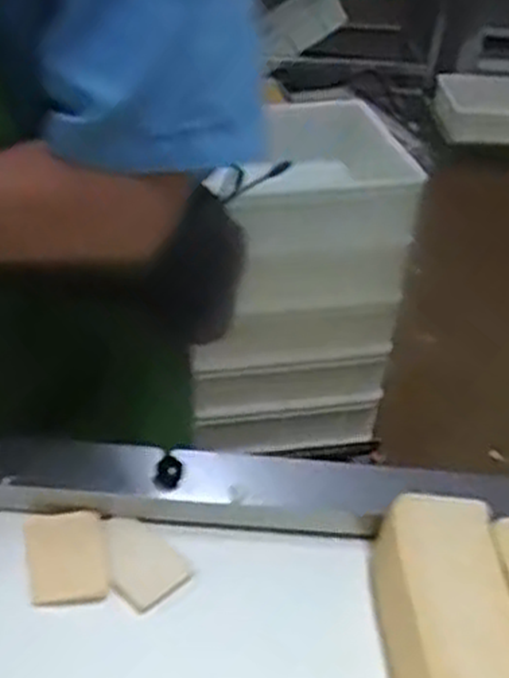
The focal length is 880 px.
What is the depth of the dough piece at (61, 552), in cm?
64.5
